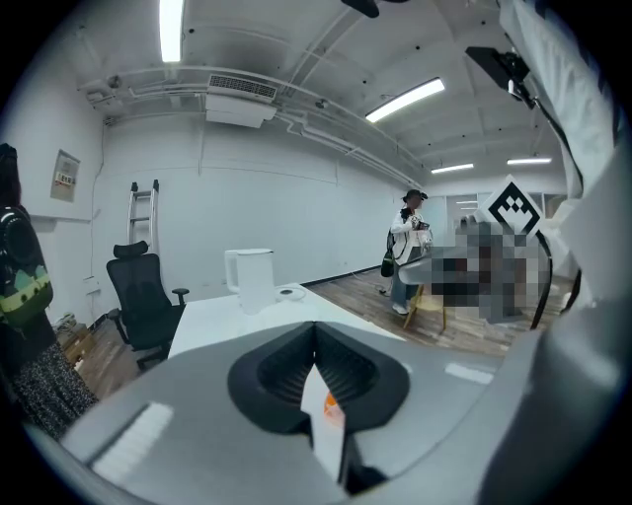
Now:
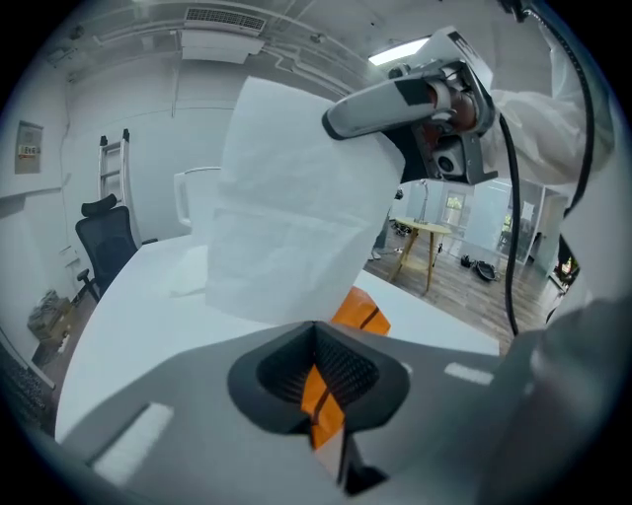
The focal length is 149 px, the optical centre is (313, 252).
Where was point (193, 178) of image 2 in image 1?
[245, 258]
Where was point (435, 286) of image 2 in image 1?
[452, 322]
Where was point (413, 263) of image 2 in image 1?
[428, 305]
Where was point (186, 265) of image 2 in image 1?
[243, 330]
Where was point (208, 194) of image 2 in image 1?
[258, 271]
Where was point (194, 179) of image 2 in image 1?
[246, 259]
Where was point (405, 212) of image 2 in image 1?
hidden
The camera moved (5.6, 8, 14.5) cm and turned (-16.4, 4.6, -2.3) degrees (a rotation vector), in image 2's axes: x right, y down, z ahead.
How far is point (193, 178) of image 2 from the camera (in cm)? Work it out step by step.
Same point in image 1: (245, 258)
Lens distortion: too large to triangulate
Depth by eye ≈ 32.4 cm
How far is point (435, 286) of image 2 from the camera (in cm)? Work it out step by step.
Same point in image 1: (452, 322)
Lens distortion: too large to triangulate
Depth by eye ≈ 140.5 cm
